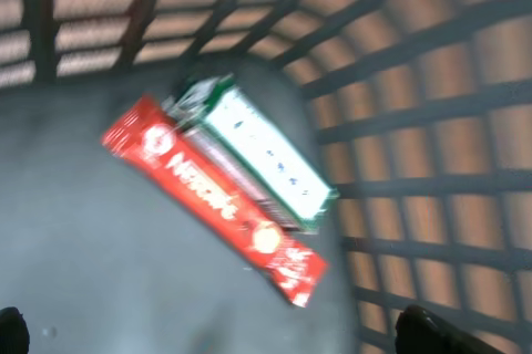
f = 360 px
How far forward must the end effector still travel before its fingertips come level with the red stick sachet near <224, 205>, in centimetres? That'd be 11.0cm.
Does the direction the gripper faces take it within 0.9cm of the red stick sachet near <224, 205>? No
